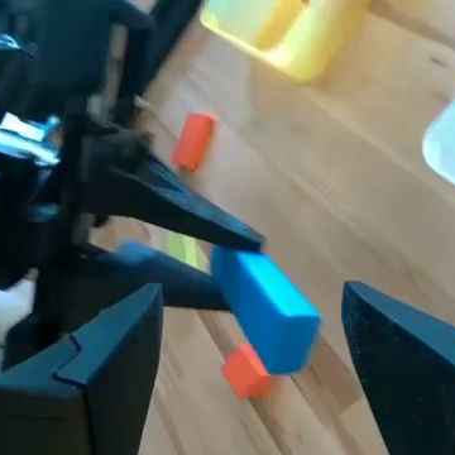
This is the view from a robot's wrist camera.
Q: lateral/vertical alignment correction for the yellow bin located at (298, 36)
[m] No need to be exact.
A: right 0.06 metres / up 0.09 metres
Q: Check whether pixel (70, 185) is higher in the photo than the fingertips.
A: yes
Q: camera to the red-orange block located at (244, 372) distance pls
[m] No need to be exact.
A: 0.32 metres
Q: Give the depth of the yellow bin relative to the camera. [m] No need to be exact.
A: 0.34 metres
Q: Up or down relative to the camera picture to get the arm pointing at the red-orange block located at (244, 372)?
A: down
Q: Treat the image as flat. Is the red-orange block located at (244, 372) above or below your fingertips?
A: below
